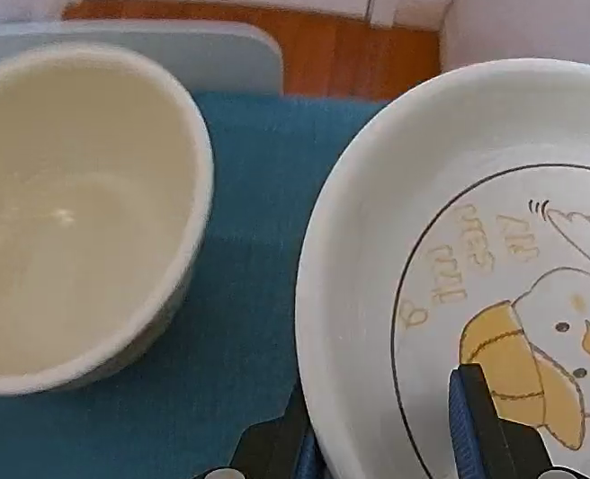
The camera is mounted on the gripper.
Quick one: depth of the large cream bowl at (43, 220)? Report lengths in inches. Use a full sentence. The large cream bowl at (43, 220) sits 7.1in from the camera.
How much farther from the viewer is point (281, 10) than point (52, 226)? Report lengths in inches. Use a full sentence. Point (281, 10) is more remote from the camera than point (52, 226) by 40.6in.
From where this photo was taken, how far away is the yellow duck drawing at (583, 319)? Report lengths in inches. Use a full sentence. The camera's distance to the yellow duck drawing at (583, 319) comes out to 5.6in.
